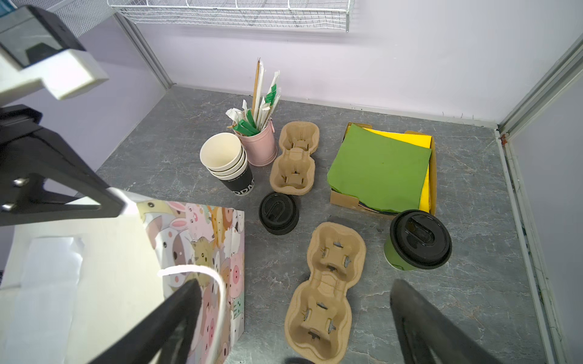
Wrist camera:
To get the cup carrier at column 325, row 290 sliding toward the takeout coffee at column 416, row 241, which side of it do I hit, right or left, camera view?
left
A speaker who always confuses left and right asks for 'the left one' of the cup carrier at column 325, row 290 and the takeout coffee at column 416, row 241 in this picture. Which do they actually want, the takeout coffee at column 416, row 241 or the cup carrier at column 325, row 290?
the takeout coffee
